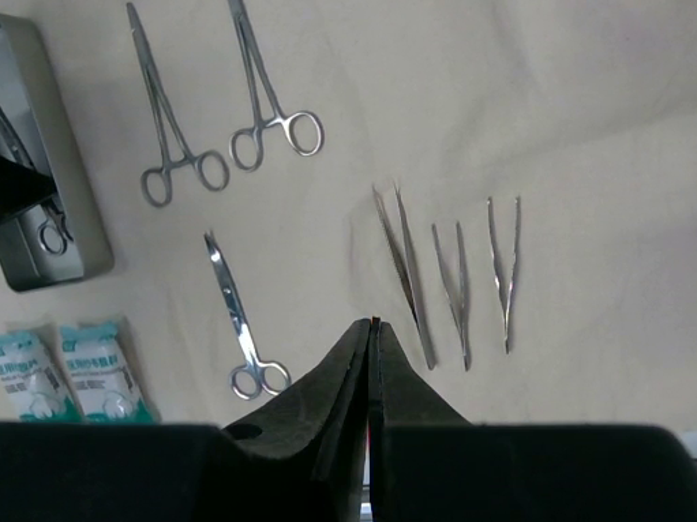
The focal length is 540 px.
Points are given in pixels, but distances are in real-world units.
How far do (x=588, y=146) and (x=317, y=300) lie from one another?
0.21m

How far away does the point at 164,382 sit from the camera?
0.46 m

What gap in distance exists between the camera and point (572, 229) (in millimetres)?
314

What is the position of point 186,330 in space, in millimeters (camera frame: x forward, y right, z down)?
(436, -129, 56)

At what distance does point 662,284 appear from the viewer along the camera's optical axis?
30.3 centimetres

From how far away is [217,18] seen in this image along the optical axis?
14.23 inches

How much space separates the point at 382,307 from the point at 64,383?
31.4 cm

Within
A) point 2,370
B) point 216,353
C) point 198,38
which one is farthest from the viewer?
point 2,370

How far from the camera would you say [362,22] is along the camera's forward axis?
12.94 inches

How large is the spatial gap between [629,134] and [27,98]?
410 millimetres

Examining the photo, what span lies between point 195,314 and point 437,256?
0.656 ft

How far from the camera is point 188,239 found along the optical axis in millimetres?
413

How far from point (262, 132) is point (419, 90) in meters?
0.11

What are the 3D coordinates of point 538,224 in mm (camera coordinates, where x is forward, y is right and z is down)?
(321, 116, -23)

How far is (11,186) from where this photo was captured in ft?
1.31

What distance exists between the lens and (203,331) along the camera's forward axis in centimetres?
43.0

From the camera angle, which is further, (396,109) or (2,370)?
(2,370)

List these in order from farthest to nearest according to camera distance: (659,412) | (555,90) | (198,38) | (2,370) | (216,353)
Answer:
(2,370) > (216,353) > (198,38) > (659,412) > (555,90)

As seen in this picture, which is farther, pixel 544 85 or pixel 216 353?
pixel 216 353

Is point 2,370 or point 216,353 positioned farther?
point 2,370

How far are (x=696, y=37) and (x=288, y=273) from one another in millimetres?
287

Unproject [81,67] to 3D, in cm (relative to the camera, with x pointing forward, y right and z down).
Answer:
(40.8, -19.6, -14.2)

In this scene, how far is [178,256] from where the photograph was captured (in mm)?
421
